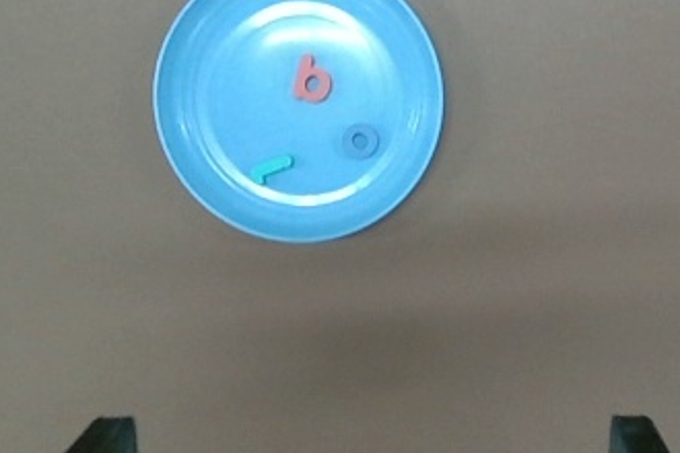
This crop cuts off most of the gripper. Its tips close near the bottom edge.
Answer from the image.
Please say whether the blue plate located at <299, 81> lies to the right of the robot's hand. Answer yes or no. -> no
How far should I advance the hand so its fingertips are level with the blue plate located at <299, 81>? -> 403 mm or so.
